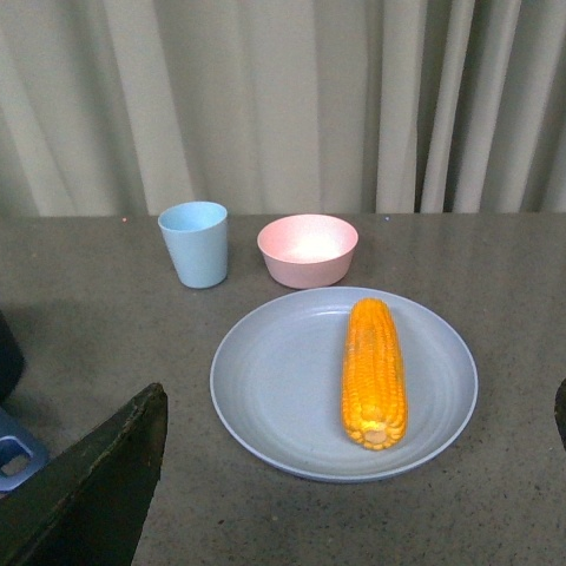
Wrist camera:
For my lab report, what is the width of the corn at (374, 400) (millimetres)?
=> Approx. 49 millimetres.
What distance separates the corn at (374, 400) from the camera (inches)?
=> Approx. 13.4 inches.
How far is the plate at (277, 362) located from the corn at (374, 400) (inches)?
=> Approx. 4.8 inches.
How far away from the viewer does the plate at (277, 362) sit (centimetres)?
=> Approx. 43.4 centimetres.
